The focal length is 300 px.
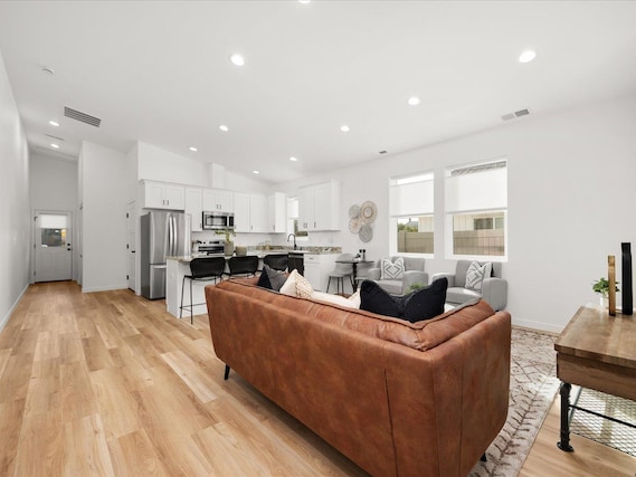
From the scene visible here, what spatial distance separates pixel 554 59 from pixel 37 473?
4.74 m

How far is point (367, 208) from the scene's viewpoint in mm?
5899

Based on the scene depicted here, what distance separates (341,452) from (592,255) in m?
3.72

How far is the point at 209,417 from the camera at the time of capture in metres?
2.03

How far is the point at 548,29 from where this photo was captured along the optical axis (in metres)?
2.33

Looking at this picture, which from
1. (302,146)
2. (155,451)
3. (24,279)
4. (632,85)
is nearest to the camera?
(155,451)

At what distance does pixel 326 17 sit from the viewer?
258 centimetres

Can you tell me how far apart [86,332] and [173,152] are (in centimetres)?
433

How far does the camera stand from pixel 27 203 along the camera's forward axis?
7.65 m

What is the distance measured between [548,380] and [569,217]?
216 cm

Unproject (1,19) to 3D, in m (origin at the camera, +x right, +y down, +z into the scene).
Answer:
(-3.28, -2.28, 3.26)

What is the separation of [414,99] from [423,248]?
8.29ft

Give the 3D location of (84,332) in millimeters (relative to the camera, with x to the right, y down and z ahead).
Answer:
(-2984, 1205, 3967)

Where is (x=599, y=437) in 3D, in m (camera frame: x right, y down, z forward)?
(1.70, 1.20, 1.71)

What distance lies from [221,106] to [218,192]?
2.97m

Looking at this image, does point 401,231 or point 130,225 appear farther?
point 130,225

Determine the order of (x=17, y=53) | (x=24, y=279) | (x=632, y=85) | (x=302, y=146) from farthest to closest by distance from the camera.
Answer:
(x=24, y=279), (x=302, y=146), (x=17, y=53), (x=632, y=85)

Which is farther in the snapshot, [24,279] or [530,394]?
[24,279]

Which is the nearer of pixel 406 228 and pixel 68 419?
pixel 68 419

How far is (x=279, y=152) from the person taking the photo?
19.8 feet

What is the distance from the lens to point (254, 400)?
7.26 feet

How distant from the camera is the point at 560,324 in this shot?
359 cm

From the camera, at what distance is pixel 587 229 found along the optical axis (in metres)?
3.37
